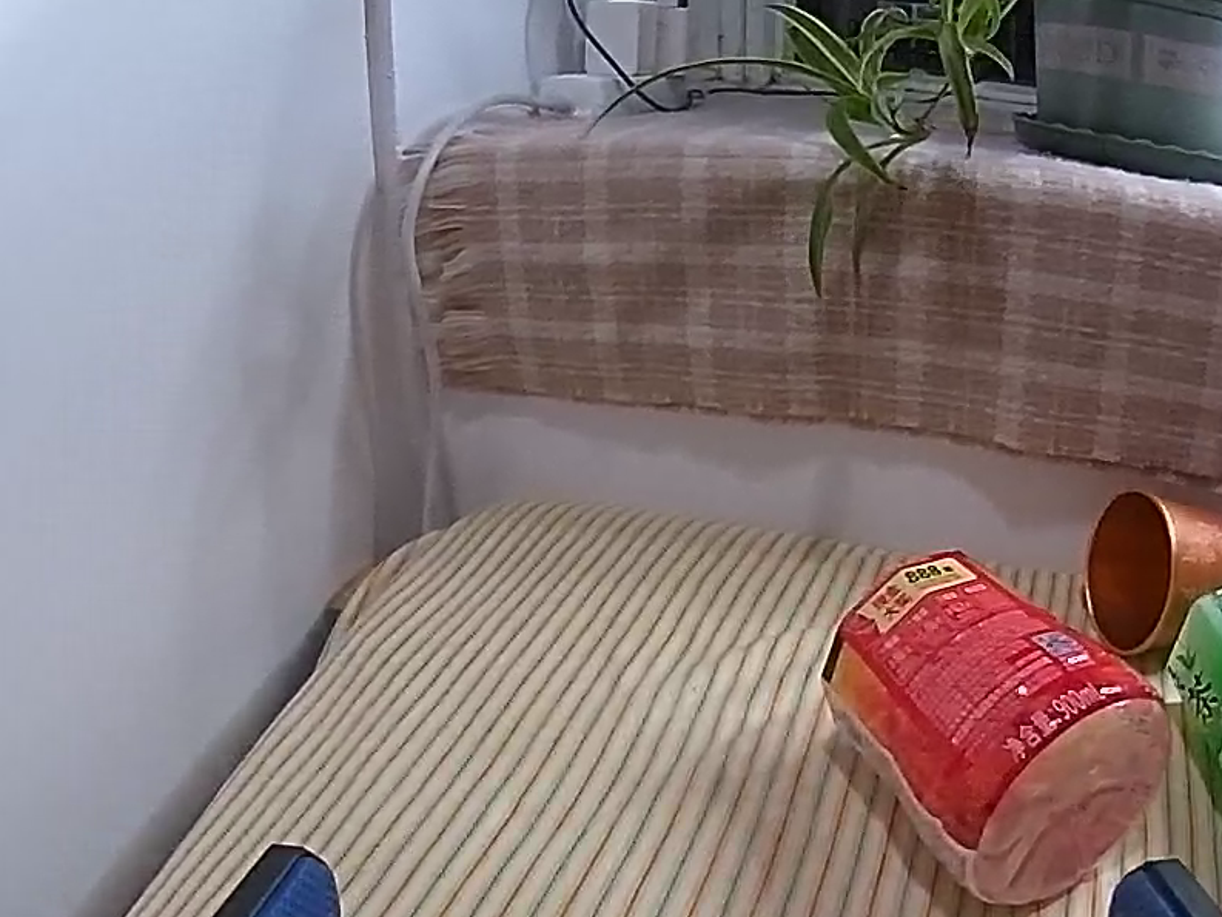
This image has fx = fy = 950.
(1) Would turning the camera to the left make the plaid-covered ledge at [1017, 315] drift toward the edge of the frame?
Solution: yes
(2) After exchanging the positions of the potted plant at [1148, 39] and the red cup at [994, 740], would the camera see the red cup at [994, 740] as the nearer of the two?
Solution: no
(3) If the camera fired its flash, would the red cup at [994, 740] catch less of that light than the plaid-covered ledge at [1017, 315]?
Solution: no
